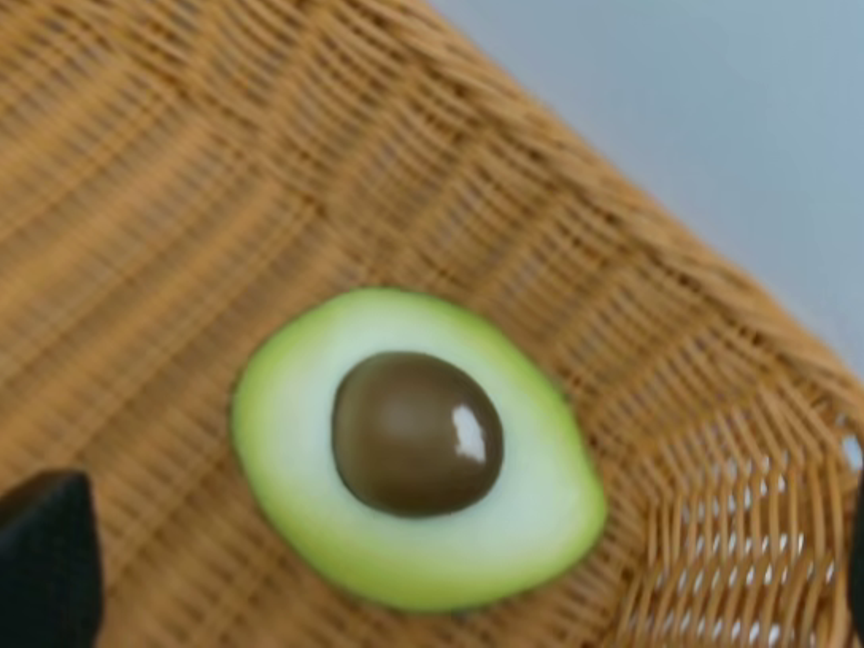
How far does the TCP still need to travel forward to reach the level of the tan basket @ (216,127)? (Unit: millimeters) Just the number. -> 149
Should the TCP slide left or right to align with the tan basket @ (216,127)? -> left
